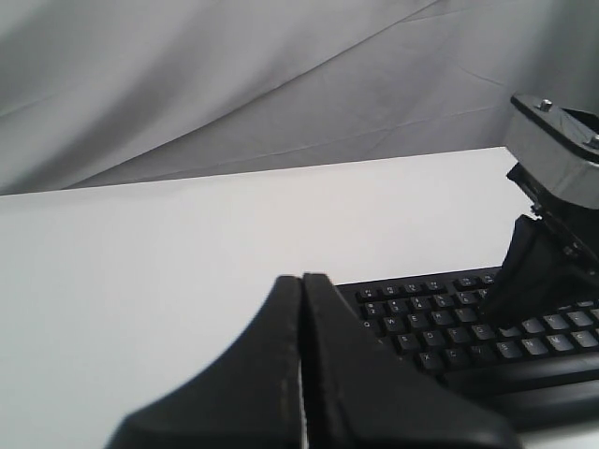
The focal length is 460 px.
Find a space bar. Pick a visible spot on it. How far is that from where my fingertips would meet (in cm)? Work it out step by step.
Where the fingertips would meet: at (304, 326), depth ≈ 12.0 cm
Space bar: at (544, 373), depth ≈ 32.2 cm
Ahead = object depth - fingertip depth = 32.2 - 12.0 = 20.2 cm
Right of the fingertips ≈ 16.9 cm
Down from the fingertips ≈ 8.6 cm
Distance = √(ahead² + right² + down²) = √(20.2² + 16.9² + 8.6²) = 27.7 cm
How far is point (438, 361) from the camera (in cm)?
32.6
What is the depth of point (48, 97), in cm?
81.0
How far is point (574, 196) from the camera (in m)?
0.220
